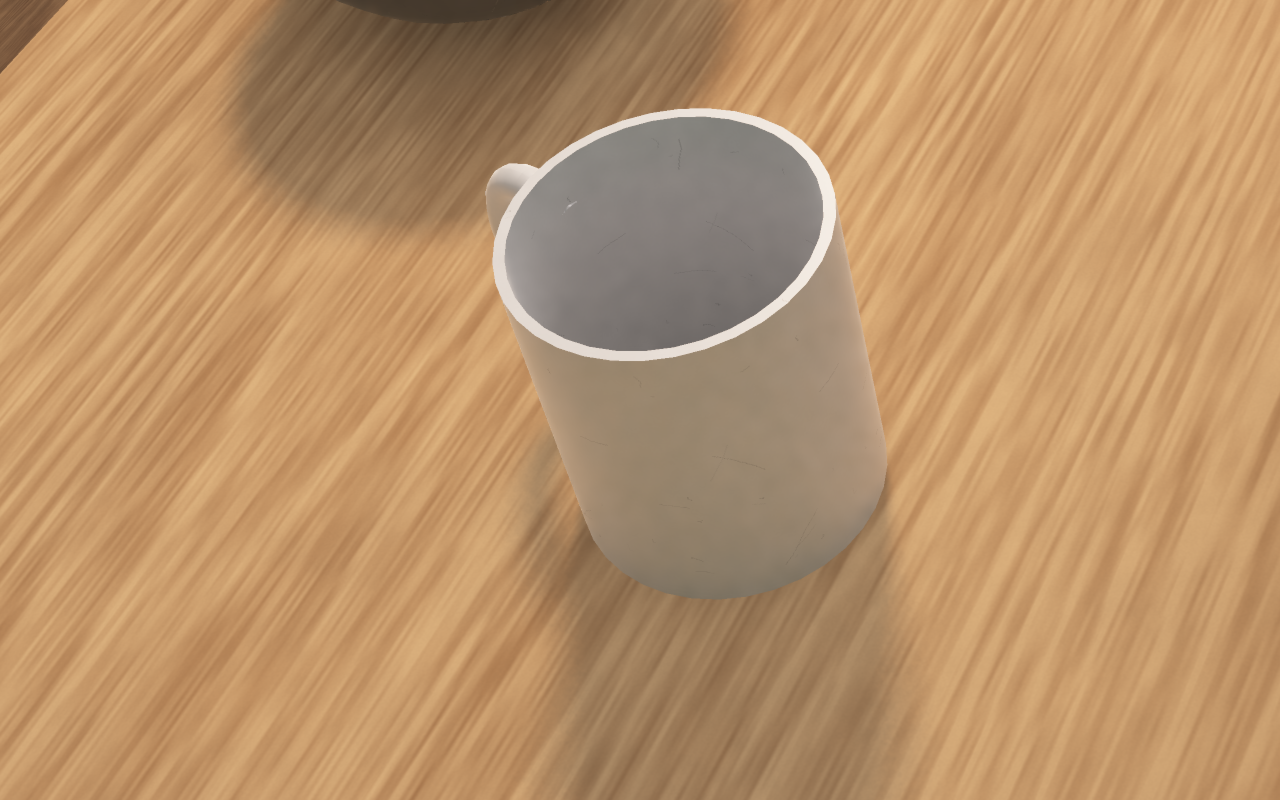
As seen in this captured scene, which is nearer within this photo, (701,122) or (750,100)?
(701,122)

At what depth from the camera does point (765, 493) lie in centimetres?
54.8

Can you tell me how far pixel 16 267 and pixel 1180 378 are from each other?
0.372 meters

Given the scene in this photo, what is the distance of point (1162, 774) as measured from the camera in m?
0.518

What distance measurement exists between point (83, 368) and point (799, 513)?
250 millimetres

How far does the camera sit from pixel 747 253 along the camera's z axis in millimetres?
593

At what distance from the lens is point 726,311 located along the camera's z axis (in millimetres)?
613

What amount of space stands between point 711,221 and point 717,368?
85 mm

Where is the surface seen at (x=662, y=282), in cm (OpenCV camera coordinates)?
(0.6, -3.2, 60.2)

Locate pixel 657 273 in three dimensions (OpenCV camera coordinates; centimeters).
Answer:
(0.5, -3.4, 60.0)

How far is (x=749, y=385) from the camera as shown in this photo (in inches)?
20.45

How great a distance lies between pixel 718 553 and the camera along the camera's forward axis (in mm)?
563

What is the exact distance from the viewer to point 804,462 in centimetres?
54.8

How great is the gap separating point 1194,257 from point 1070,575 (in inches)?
4.44

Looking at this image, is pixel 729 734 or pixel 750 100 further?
pixel 750 100

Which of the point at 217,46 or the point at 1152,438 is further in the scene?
the point at 217,46

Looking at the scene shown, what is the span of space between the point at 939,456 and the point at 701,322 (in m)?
0.076

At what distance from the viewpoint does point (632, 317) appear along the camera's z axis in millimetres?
606

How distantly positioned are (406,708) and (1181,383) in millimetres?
222

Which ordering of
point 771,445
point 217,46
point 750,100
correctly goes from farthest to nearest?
point 217,46, point 750,100, point 771,445

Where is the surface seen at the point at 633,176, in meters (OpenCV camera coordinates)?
(-0.002, -0.058, 0.573)

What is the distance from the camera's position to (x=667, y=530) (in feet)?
1.832

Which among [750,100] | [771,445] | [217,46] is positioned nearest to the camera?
[771,445]
